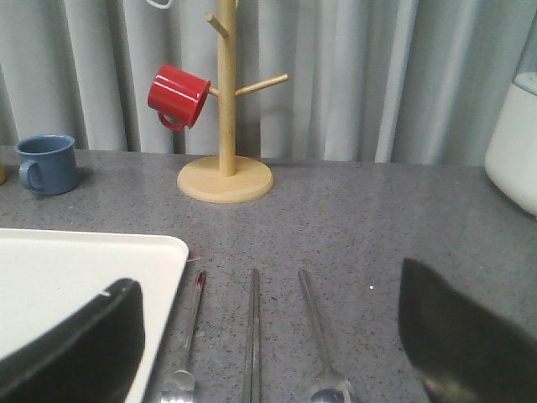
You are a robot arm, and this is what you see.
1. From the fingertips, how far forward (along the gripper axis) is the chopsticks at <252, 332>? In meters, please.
0.213 meters.
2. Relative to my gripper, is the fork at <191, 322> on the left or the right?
Left.
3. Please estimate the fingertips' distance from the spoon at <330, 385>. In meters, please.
0.256 meters.
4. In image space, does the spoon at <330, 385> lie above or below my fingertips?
Below.
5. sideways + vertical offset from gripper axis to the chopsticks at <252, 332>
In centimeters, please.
Left 1.7 centimeters; down 18.3 centimeters.
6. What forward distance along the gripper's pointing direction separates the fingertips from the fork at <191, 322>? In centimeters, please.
22.0 centimeters.
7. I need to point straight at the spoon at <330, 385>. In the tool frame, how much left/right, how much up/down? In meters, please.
Right 0.048 meters; down 0.193 meters.
